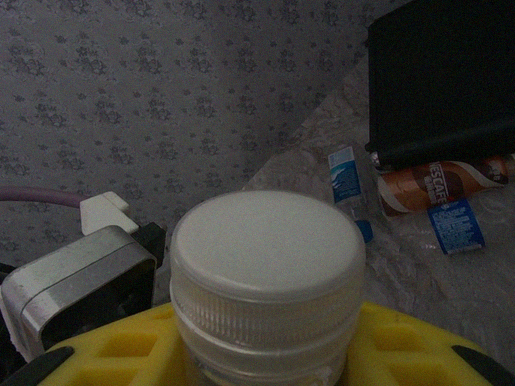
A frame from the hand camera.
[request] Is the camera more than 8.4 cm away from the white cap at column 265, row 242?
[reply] no
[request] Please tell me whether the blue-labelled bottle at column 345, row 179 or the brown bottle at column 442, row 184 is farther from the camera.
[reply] the blue-labelled bottle
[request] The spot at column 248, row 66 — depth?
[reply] approx. 59.3 cm
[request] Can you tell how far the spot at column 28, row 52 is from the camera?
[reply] approx. 45.9 cm
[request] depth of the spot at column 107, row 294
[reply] approx. 10.9 cm
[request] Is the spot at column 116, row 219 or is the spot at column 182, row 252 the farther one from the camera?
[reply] the spot at column 116, row 219
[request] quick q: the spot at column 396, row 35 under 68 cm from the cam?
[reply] yes
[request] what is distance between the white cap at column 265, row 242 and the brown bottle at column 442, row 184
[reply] approx. 36.8 cm
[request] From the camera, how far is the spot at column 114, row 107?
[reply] approx. 54.6 cm
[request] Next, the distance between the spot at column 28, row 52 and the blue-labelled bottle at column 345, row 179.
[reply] approx. 50.1 cm
